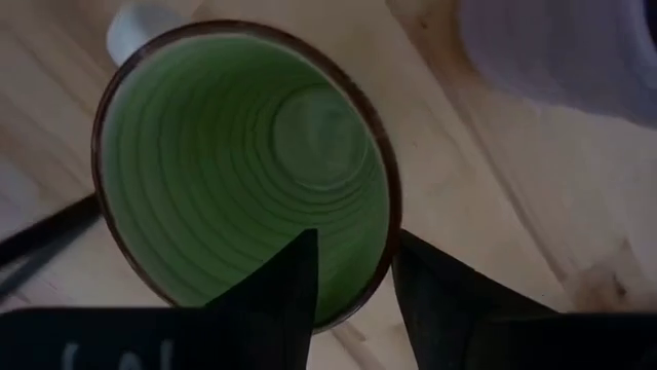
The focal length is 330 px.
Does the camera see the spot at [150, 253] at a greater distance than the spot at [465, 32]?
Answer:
no
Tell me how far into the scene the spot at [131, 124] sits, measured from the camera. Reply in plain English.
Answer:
In camera coordinates, the spot at [131, 124] has a depth of 10 centimeters.
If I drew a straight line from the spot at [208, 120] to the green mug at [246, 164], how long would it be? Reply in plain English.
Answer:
The Euclidean distance from the spot at [208, 120] to the green mug at [246, 164] measures 3 centimeters.
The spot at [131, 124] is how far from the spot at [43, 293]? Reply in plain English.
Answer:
In the real scene, the spot at [43, 293] and the spot at [131, 124] are separated by 23 centimeters, point to point.
